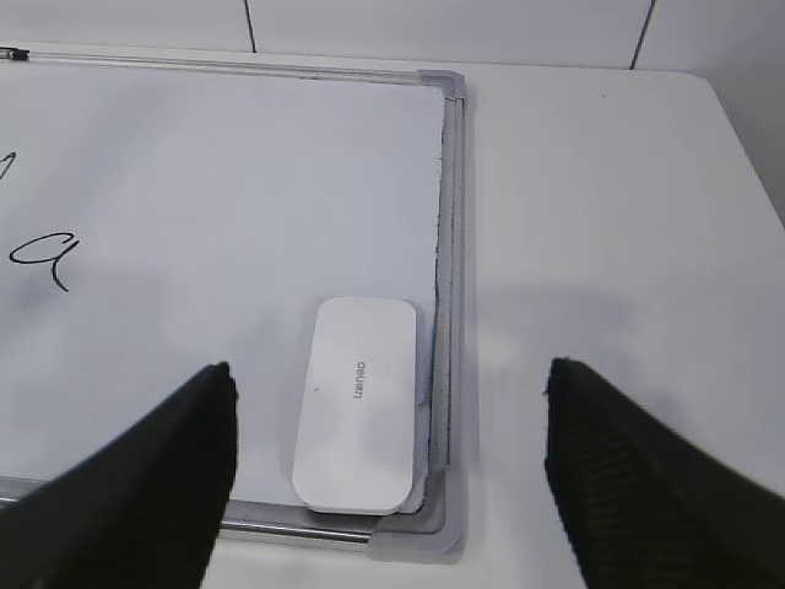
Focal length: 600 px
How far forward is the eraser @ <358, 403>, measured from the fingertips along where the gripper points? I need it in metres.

roughly 0.187 metres

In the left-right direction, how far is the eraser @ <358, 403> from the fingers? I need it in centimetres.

1.5 centimetres to the left

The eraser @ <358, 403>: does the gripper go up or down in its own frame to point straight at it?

down

